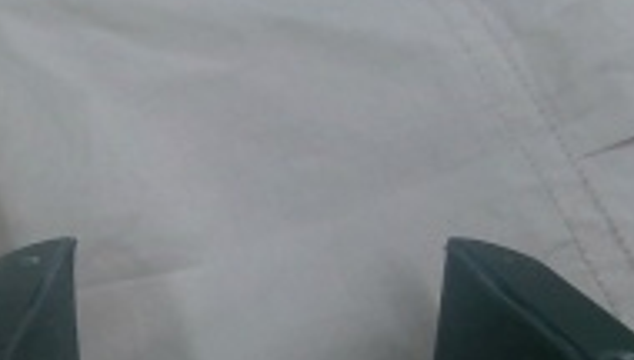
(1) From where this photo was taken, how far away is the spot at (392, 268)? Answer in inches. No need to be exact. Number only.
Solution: 5
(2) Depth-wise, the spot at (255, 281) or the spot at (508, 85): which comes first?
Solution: spot at (255, 281)
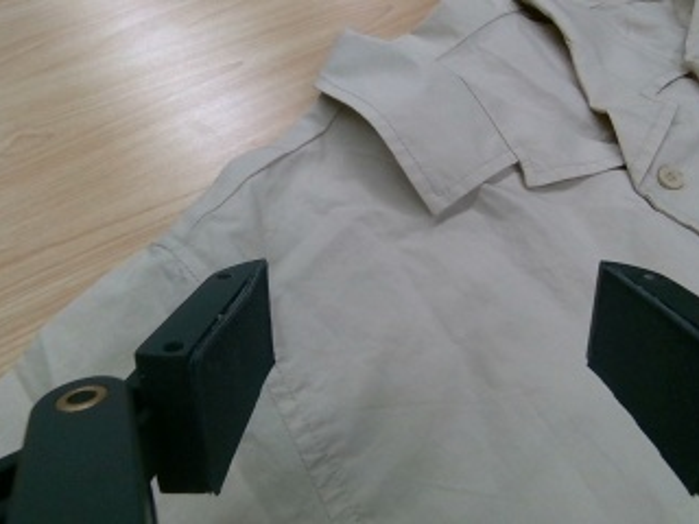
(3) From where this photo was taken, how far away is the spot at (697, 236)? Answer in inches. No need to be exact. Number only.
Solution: 6
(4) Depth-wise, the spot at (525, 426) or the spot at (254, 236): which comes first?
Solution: spot at (525, 426)
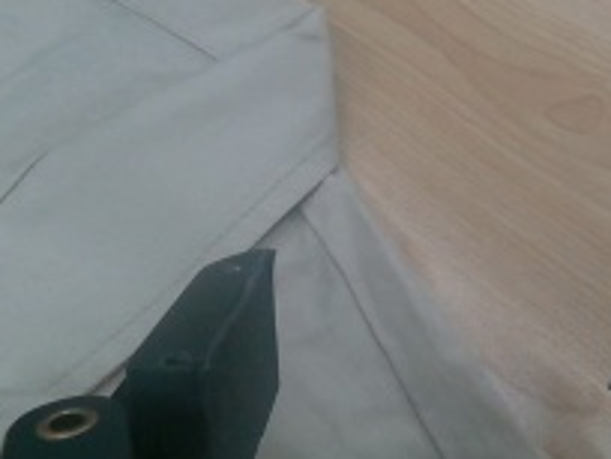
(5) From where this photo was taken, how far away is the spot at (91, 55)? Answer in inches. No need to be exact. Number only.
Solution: 7
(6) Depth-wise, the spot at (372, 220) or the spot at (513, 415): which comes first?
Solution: spot at (513, 415)
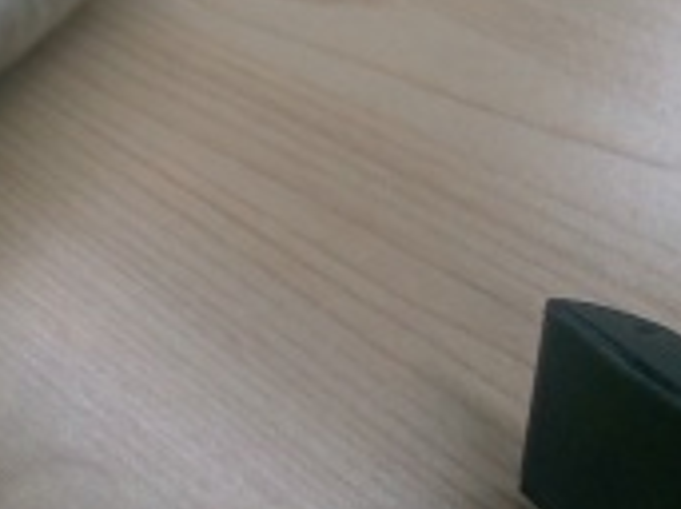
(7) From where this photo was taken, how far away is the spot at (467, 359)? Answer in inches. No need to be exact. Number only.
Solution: 5
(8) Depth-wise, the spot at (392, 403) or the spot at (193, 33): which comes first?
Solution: spot at (392, 403)
